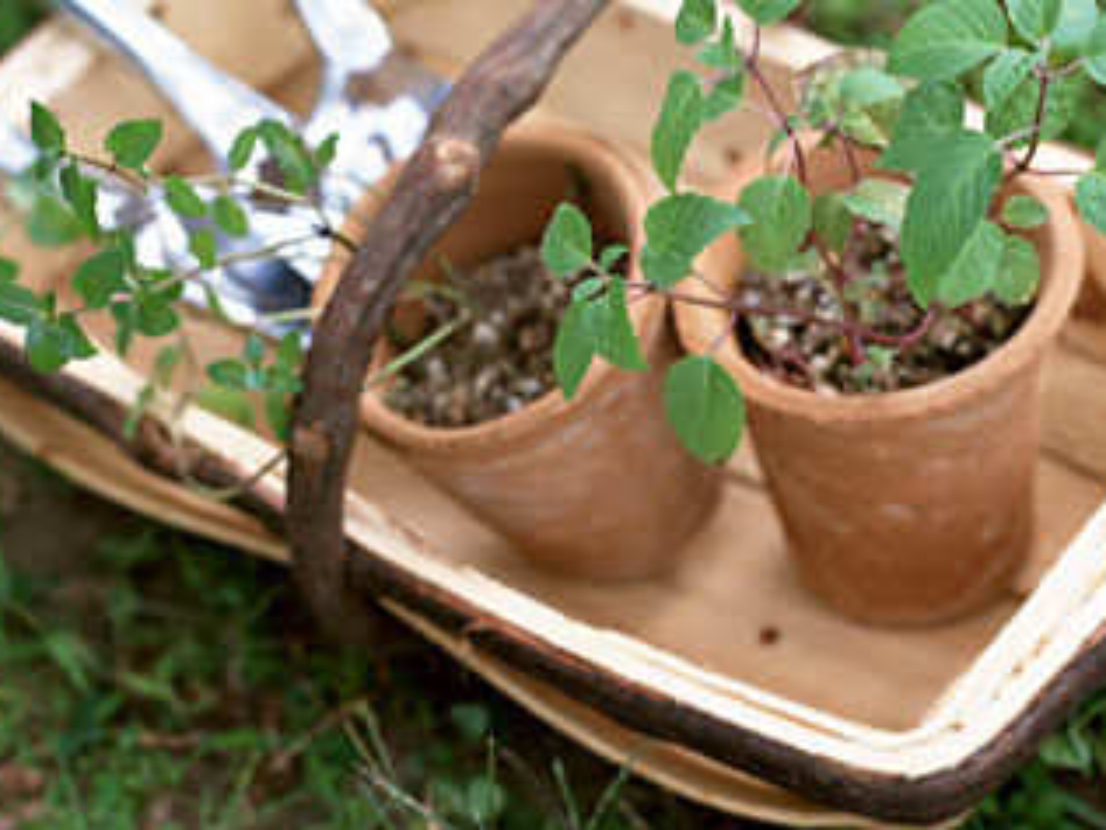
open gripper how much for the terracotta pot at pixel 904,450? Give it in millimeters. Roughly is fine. 118
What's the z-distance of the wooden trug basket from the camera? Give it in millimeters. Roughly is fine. 1129
